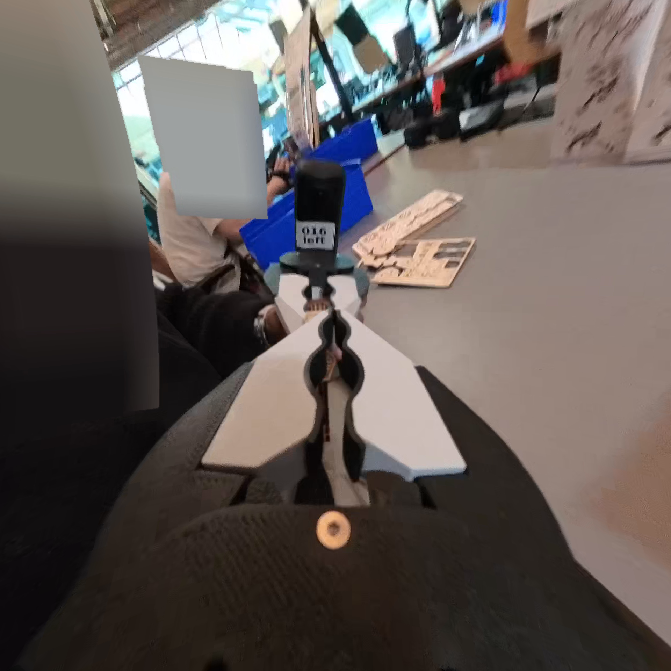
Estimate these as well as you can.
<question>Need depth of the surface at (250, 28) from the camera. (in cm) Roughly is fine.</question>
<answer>Approximately 456 centimeters.</answer>
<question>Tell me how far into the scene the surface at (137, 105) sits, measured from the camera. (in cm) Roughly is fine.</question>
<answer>Estimated at 457 centimeters.</answer>
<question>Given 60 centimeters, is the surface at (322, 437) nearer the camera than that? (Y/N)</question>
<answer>Y</answer>
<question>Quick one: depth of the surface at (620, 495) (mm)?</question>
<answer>152 millimeters or so.</answer>
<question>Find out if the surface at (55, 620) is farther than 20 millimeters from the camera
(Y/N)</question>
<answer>Y</answer>
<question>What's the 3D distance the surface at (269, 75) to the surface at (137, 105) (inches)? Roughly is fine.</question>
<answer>The distance is about 87 inches.</answer>
